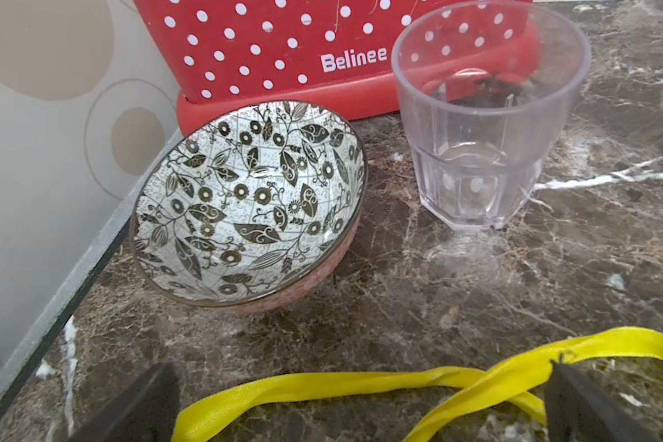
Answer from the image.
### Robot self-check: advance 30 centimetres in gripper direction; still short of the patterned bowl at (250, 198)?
no

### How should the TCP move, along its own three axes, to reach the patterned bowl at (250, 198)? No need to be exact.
7 centimetres left / 3 centimetres down / 14 centimetres forward

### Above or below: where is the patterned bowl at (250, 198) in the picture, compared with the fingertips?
above

